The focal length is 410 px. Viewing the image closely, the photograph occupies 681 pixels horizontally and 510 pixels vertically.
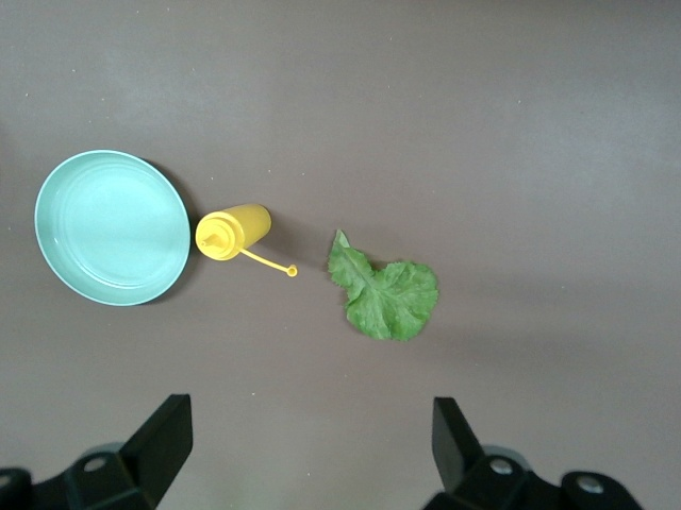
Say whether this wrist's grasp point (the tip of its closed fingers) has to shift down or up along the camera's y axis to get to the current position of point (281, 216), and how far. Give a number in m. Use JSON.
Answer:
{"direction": "up", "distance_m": 0.112}

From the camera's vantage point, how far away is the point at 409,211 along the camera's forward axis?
526mm

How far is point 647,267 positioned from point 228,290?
1.814 feet

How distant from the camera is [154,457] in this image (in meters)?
0.121

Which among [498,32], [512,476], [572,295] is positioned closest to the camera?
[512,476]

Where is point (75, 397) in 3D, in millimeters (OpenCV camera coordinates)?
(-392, 206, 595)

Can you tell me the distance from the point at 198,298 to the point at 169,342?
0.080 meters

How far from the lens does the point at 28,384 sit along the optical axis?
0.593 m

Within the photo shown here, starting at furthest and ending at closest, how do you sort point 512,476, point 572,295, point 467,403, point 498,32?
point 467,403, point 572,295, point 498,32, point 512,476

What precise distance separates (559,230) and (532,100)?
0.165m

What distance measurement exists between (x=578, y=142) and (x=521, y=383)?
0.326m

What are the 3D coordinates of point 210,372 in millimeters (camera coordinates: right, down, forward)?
(-188, 164, 580)

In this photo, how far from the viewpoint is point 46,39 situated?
496 millimetres

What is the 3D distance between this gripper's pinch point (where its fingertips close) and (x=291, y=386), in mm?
440

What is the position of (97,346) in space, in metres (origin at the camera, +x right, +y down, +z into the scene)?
(-0.348, 0.128, 0.578)

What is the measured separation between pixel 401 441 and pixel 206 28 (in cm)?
60.5

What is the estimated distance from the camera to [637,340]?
0.552m

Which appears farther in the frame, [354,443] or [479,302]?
[354,443]

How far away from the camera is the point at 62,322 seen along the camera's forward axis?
1.875 ft

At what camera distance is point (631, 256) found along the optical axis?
0.529m

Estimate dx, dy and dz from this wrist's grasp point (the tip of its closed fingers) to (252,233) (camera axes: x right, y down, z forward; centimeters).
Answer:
(-8.5, -8.5, 27.3)

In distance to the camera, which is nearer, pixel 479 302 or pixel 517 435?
pixel 479 302

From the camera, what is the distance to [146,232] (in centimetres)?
53.5

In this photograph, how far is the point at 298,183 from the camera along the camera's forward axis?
1.715 feet

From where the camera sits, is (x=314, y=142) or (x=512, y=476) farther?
(x=314, y=142)

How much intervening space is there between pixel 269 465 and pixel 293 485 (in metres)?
0.047

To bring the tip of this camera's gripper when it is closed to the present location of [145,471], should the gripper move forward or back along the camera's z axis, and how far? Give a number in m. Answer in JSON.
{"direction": "back", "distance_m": 0.048}
